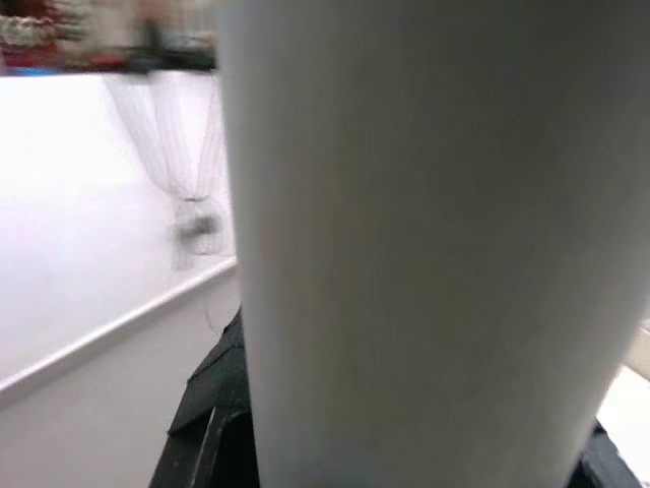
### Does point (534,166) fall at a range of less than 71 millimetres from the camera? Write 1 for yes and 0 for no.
1

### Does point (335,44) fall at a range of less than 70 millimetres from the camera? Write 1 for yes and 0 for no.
1

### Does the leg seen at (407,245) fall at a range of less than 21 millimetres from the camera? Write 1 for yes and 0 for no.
0

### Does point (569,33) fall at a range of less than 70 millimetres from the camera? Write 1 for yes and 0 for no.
1

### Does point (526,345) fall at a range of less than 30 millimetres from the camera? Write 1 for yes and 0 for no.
0

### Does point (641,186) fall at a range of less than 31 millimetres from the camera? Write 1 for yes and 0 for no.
0

